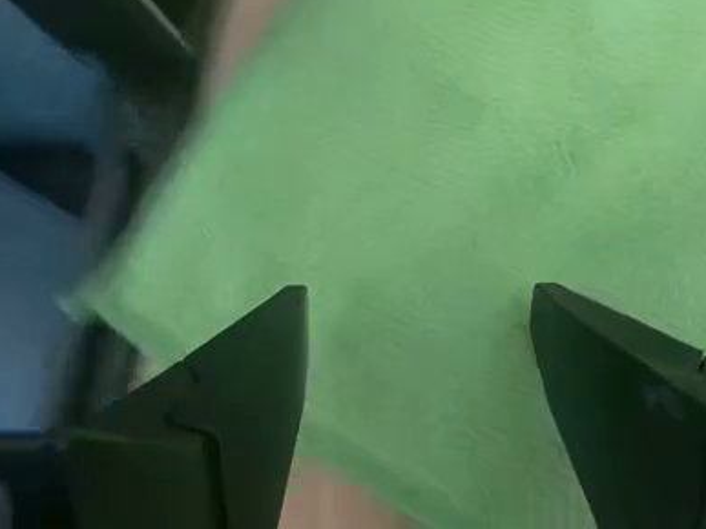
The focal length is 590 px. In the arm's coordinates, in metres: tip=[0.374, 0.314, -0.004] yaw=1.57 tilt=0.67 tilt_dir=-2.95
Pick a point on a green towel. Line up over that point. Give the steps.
Green towel: at (590, 88)
Going straight down, the gripper lands at: (423, 309)
Offset right in the picture ≈ 0.037 m
Offset up in the picture ≈ 0.046 m
Picture right, in the arm's axes = (cos(yaw), sin(yaw)) = (cos(1.57), sin(1.57)) = (0.001, 1.000)
Picture up, in the arm's axes = (-sin(yaw), cos(yaw)) = (-1.000, 0.001)
Move = offset right · picture right + offset up · picture up = 0.037 · (0.001, 1.000) + 0.046 · (-1.000, 0.001) = (-0.046, 0.037) m
Target = tip + move = (0.374, 0.314) + (-0.046, 0.037) = (0.328, 0.351) m
Distance to move = √((-0.046)² + 0.037²) = 0.059 m
Lined up already (within 0.02 m)? 0.059 ≥ 0.02, so no
